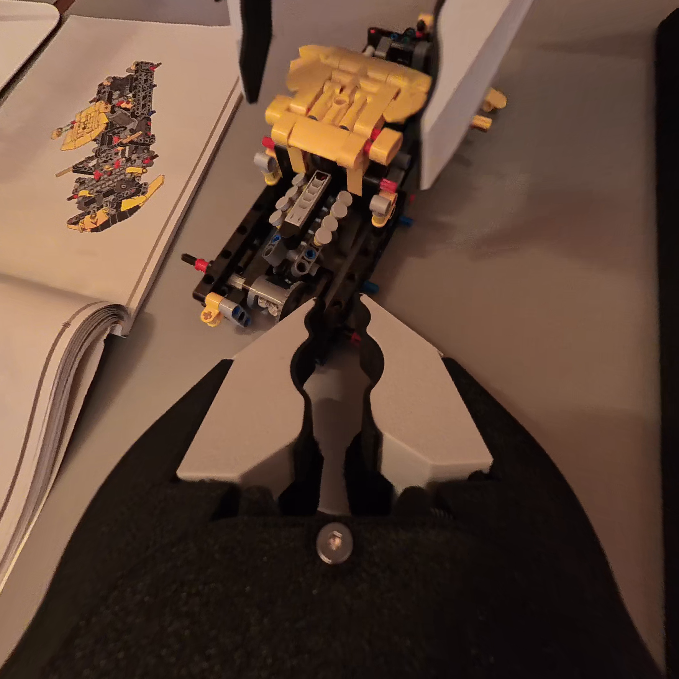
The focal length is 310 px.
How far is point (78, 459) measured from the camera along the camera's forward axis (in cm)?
16.1

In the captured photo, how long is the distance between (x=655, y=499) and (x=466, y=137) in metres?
0.22

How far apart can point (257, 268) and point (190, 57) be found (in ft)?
0.74

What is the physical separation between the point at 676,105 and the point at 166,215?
325 mm

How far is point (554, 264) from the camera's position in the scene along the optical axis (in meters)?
0.17

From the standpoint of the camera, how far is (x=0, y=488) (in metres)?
0.15

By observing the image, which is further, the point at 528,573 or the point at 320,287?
the point at 320,287

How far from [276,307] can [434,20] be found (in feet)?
0.38

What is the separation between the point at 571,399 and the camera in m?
0.15

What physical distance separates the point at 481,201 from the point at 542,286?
0.06 m

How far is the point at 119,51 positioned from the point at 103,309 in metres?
0.25

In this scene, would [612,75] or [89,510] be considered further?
[612,75]

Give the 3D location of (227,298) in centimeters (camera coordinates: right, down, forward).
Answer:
(-5.7, -2.2, 15.7)

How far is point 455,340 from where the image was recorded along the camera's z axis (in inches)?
6.41

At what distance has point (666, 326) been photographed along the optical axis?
152 millimetres

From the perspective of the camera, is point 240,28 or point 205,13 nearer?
point 240,28

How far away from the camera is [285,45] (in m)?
0.24

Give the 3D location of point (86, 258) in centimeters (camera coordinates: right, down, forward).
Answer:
(-15.7, -5.2, 19.2)

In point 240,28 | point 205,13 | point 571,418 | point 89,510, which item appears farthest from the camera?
point 205,13

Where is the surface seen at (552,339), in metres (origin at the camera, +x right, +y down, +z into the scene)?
(0.110, -0.001, 0.159)

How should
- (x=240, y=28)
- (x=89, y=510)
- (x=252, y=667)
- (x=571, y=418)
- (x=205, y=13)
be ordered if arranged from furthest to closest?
1. (x=205, y=13)
2. (x=571, y=418)
3. (x=240, y=28)
4. (x=89, y=510)
5. (x=252, y=667)

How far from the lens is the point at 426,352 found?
0.10m
